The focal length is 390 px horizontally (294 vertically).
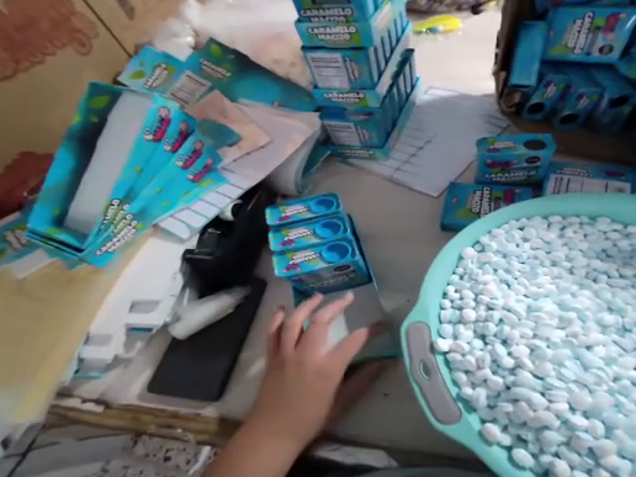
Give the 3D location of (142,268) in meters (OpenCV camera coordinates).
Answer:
(-0.183, 0.039, 0.462)

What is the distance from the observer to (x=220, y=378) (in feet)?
1.431

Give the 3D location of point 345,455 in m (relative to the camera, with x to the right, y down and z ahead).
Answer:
(0.028, 0.241, 0.359)

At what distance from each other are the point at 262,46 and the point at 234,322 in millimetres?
511

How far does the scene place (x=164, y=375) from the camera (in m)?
0.457

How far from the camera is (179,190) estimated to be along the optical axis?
477 mm

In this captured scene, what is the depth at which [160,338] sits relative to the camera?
477mm

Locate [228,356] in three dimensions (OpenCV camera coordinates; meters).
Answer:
(-0.087, 0.159, 0.445)

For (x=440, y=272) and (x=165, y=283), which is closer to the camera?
(x=440, y=272)

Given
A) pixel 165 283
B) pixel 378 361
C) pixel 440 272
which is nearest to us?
pixel 440 272

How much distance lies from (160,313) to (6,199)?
320 mm

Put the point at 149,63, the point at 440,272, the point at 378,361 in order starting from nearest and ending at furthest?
the point at 440,272 < the point at 378,361 < the point at 149,63

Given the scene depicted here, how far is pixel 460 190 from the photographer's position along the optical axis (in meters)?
0.442

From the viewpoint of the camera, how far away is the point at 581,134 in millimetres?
441

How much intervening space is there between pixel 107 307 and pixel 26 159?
310 millimetres

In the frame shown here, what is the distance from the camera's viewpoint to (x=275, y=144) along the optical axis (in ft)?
1.675

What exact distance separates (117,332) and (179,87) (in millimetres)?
442

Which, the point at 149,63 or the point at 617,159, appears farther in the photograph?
the point at 149,63

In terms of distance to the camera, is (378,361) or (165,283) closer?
(378,361)

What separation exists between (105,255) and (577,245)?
0.464 m

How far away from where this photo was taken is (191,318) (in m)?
0.449

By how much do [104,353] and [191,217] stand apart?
0.650 ft

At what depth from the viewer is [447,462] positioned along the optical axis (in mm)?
346
